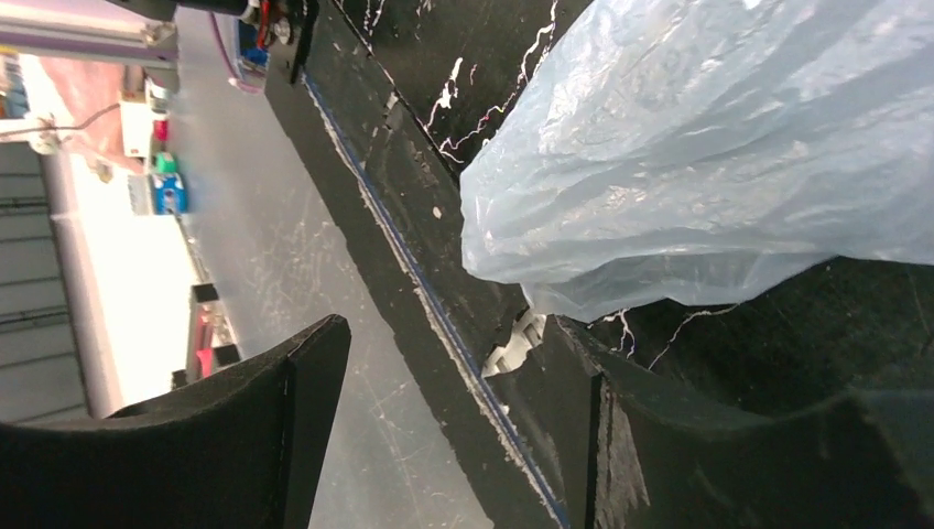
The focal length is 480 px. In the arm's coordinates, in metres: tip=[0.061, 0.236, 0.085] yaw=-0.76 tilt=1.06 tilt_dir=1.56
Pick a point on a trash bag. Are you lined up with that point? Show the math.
Trash bag: at (705, 159)
Where the gripper would land if lowered straight down: (586, 290)
Gap right in the picture ~ 0.068 m
Gap up in the picture ~ 0.050 m
Picture right, in the arm's axes = (cos(yaw), sin(yaw)) = (cos(-0.76), sin(-0.76)) = (0.725, -0.689)
Picture up, in the arm's axes = (-sin(yaw), cos(yaw)) = (0.689, 0.725)
Move = gap right * picture right + gap up * picture up = 0.068 * (0.725, -0.689) + 0.050 * (0.689, 0.725) = (0.084, -0.011) m
Target = tip + move = (0.061, 0.236) + (0.084, -0.011) = (0.145, 0.225) m
Distance to move = sqrt(0.084**2 + (-0.011)**2) = 0.085 m
Lined up (within 0.02 m)? 0.085 >= 0.02, so no
